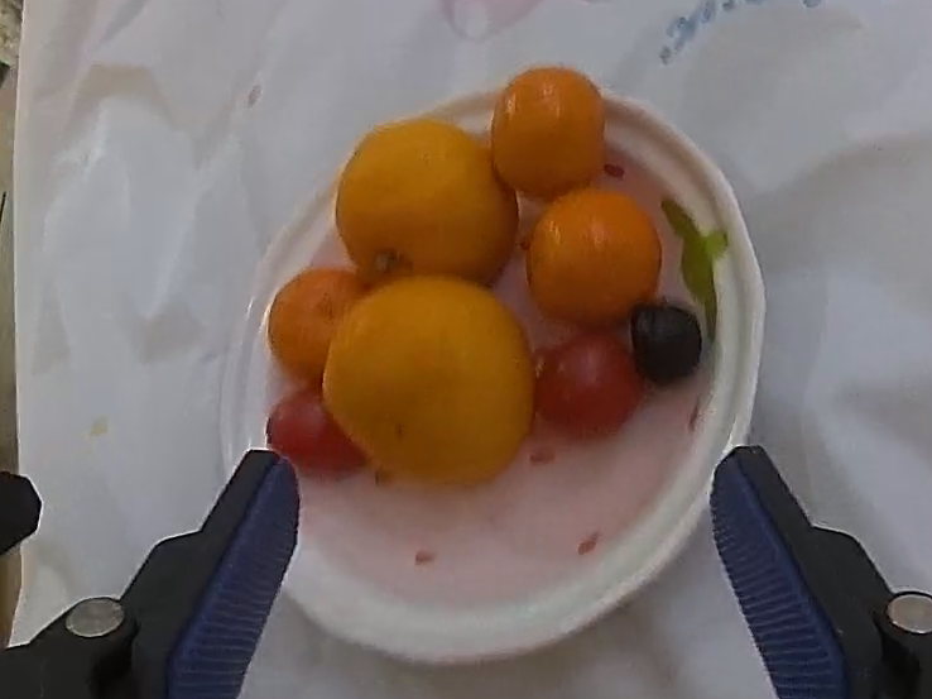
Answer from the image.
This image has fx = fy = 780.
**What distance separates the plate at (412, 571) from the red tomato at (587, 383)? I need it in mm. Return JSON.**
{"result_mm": 86}

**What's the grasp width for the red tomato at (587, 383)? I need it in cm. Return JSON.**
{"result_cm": 3.1}

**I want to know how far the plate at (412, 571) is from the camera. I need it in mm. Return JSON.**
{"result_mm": 237}

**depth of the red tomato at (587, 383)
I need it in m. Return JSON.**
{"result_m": 0.219}

